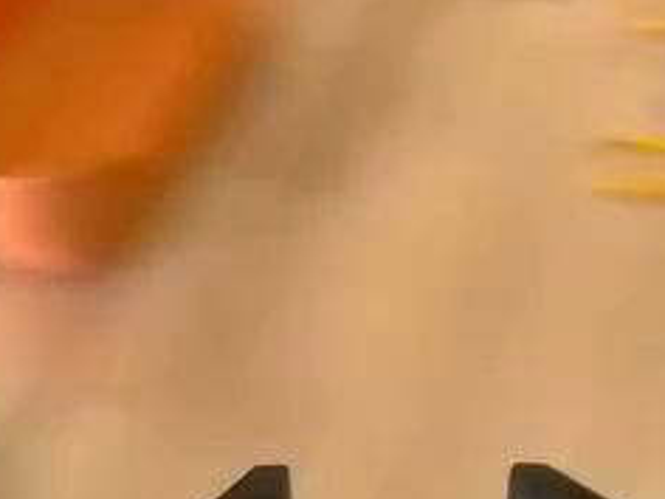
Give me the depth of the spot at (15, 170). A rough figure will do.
About 313 millimetres

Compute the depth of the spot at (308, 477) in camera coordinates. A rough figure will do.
About 245 millimetres

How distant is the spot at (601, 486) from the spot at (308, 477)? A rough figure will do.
About 78 millimetres

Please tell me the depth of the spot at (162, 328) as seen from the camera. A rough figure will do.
About 277 millimetres

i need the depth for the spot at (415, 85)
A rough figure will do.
About 330 millimetres

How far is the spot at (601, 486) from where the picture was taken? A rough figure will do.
About 237 millimetres

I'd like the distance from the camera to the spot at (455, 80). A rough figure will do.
About 329 millimetres

